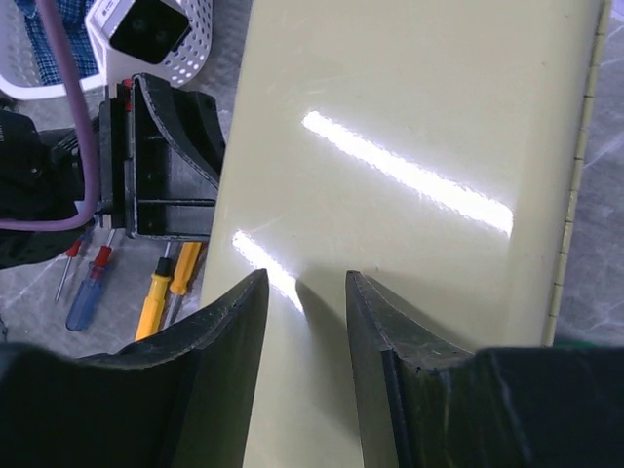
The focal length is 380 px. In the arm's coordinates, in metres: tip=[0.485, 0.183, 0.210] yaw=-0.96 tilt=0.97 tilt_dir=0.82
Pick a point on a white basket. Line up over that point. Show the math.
White basket: pixel (20, 82)
Going straight down, the gripper lands at: (318, 277)
Error right in the image ≈ -0.359 m
Error up in the image ≈ 0.187 m
Image right, in the arm's axes = (cos(yaw), sin(yaw)) = (cos(-0.96), sin(-0.96)) = (0.574, -0.819)
Image up, in the arm's axes = (-sin(yaw), cos(yaw)) = (0.819, 0.574)
Move = error right × image right + error up × image up = -0.359 × (0.574, -0.819) + 0.187 × (0.819, 0.574) = (-0.053, 0.401) m
Goal = tip + move = (0.485, 0.183) + (-0.053, 0.401) = (0.432, 0.584) m
Distance to move = √((-0.053)² + 0.401²) = 0.404 m
Lined up to begin with (within 0.02 m)? 0.404 ≥ 0.02, so no
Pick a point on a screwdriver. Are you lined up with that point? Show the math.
Screwdriver: pixel (88, 297)
Going straight down, the gripper lands at: (318, 277)
Error right in the image ≈ -0.323 m
Error up in the image ≈ -0.038 m
Image right, in the arm's axes = (cos(yaw), sin(yaw)) = (cos(-0.96), sin(-0.96)) = (0.574, -0.819)
Image up, in the arm's axes = (-sin(yaw), cos(yaw)) = (0.819, 0.574)
Move = error right × image right + error up × image up = -0.323 × (0.574, -0.819) + (-0.038) × (0.819, 0.574) = (-0.217, 0.243) m
Goal = tip + move = (0.485, 0.183) + (-0.217, 0.243) = (0.268, 0.426) m
Distance to move = √((-0.217)² + 0.243²) = 0.326 m
Lined up (within 0.02 m)? 0.326 ≥ 0.02, so no
